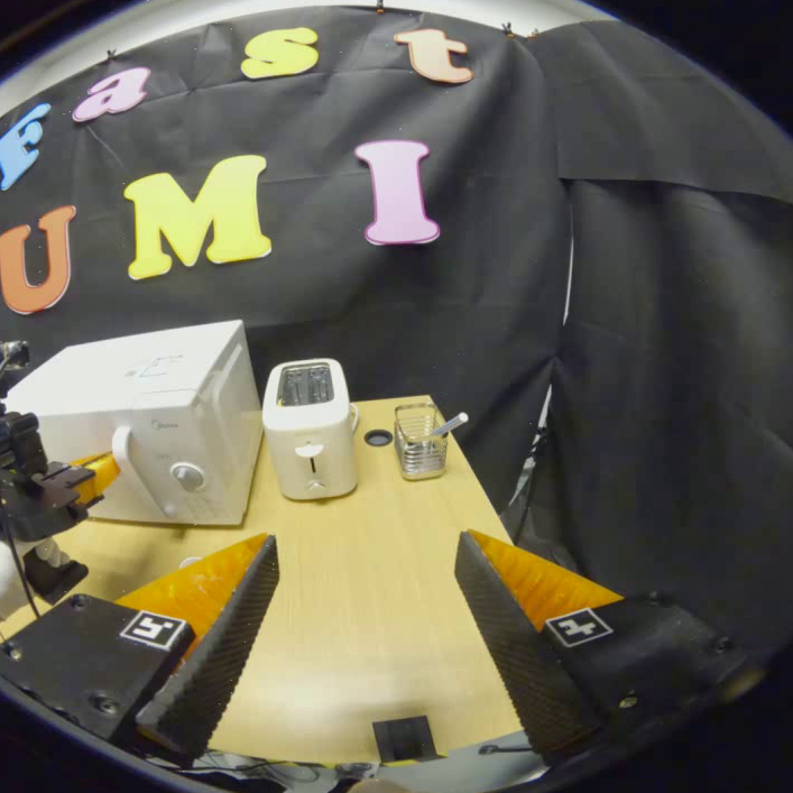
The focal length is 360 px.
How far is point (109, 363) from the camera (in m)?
0.487
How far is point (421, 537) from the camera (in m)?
0.459
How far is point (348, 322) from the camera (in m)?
0.817
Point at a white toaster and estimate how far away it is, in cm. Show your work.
Location: (311, 416)
Opposite edges: (264, 429), (356, 429)
Apparent span = 356 - 264 = 92 px
Actual span ≈ 12.7 cm
Distance from the camera = focal length * actual span / apparent span = 360 * 12.7 / 92 = 49.7 cm
